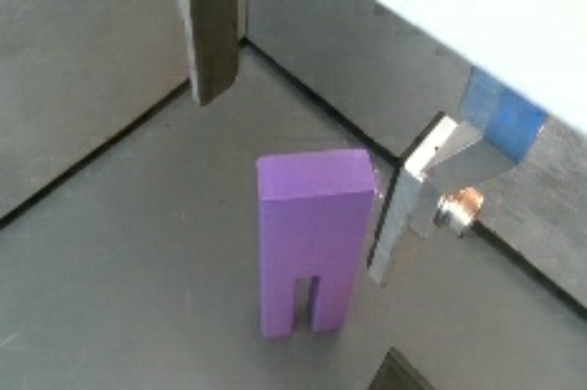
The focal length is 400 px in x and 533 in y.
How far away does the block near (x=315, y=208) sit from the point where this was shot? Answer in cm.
17.9
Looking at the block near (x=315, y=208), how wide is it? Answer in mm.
50
